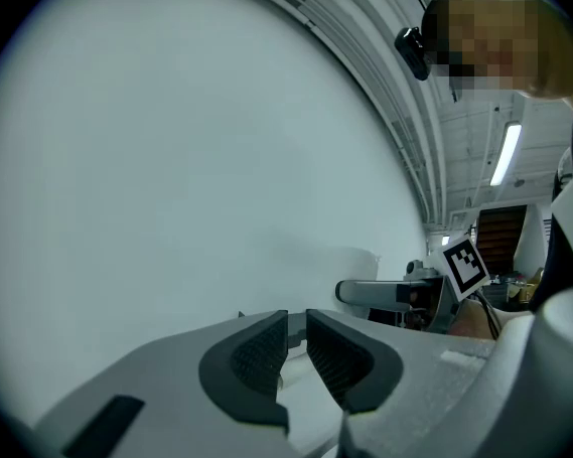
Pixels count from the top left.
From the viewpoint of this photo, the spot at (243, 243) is 0.279 meters away.
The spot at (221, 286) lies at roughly 0.244 meters from the camera.
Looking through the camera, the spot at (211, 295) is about 0.232 meters away.
